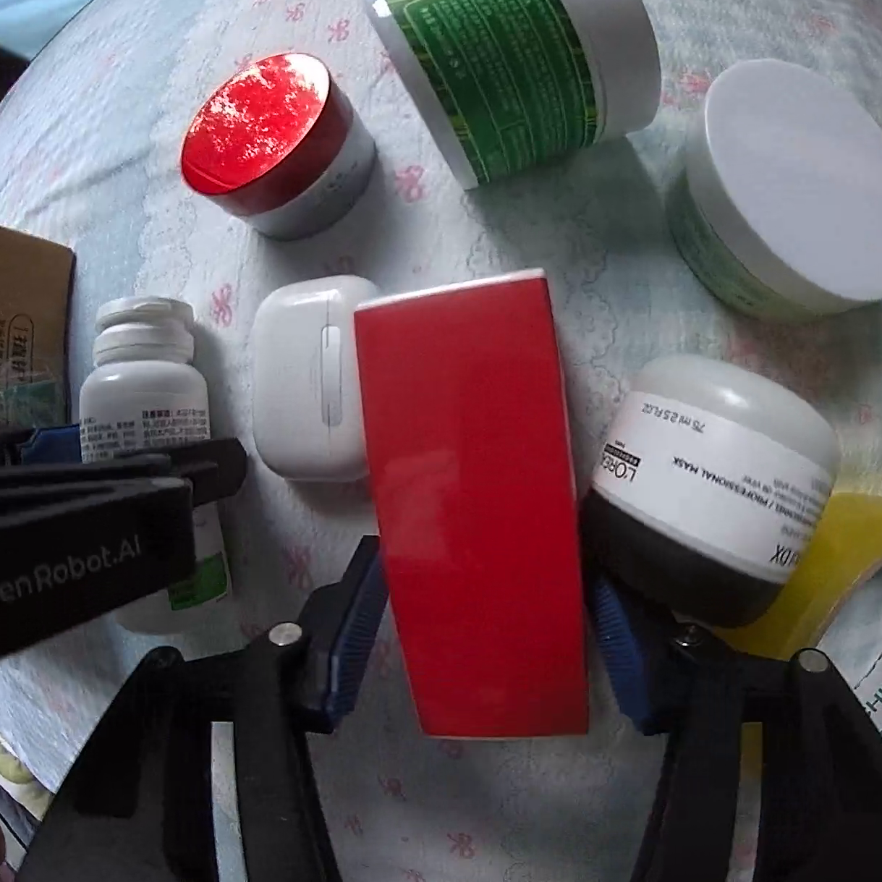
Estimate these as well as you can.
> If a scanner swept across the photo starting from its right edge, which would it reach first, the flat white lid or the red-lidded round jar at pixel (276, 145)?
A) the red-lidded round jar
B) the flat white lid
B
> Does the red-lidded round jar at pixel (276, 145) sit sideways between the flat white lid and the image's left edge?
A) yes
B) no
A
